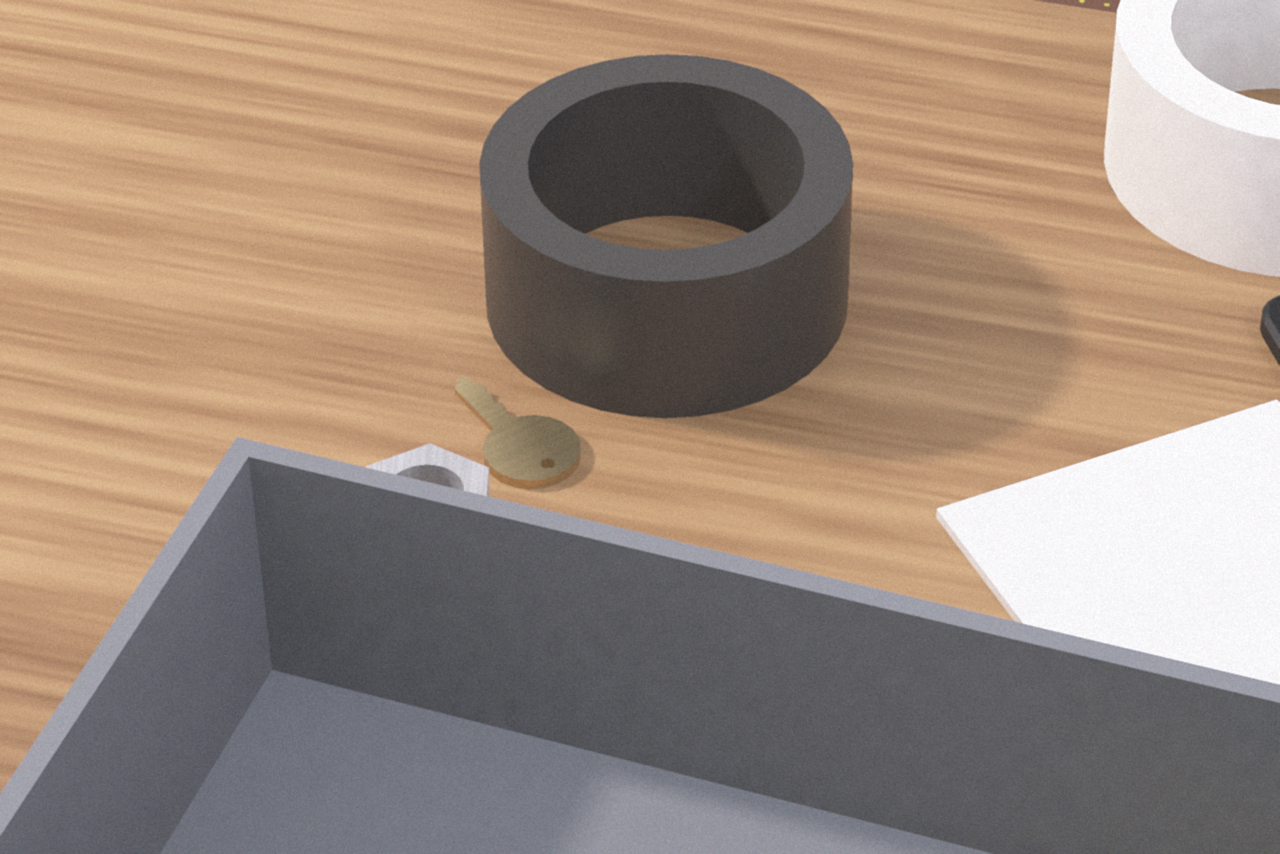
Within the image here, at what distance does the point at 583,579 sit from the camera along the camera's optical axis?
84.1 centimetres

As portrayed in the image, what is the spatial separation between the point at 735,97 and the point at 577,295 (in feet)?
0.293

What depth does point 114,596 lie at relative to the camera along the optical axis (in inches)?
36.47

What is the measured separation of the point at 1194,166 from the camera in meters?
1.009

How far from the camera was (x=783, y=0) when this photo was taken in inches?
44.30

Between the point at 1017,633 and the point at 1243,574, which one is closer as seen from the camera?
the point at 1017,633

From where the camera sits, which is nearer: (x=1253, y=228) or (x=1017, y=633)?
(x=1017, y=633)

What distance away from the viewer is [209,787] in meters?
0.872

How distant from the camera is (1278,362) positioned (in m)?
0.989

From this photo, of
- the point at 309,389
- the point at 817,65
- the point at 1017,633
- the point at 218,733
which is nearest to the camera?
the point at 1017,633

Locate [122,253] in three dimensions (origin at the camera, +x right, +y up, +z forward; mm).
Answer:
(-149, 50, 1033)

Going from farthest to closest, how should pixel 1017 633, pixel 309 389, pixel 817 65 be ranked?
pixel 817 65
pixel 309 389
pixel 1017 633

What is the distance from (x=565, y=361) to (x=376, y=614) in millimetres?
126

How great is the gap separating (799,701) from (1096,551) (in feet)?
0.407

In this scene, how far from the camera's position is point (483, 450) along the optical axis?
96.3 centimetres

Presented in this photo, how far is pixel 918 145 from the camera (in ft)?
3.504

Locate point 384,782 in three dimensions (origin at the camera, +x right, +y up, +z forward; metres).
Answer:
(-0.062, -0.086, 0.872)

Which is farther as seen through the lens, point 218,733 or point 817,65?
point 817,65

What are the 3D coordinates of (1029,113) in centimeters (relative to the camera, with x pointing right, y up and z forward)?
(11.7, 9.4, 107.9)

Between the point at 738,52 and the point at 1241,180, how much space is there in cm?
17.8

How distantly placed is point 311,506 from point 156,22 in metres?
0.308

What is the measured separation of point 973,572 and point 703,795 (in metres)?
0.107

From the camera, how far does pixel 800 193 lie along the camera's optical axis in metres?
0.973
